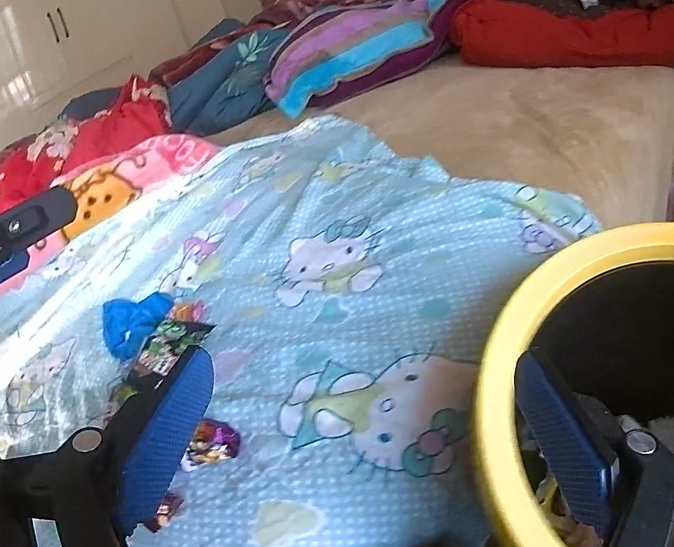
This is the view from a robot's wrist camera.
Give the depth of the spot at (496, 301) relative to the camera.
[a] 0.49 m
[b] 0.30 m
b
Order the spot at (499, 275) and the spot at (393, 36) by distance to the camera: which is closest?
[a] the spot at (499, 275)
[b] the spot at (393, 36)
a
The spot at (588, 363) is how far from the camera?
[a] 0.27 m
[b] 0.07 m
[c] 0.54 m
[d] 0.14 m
a
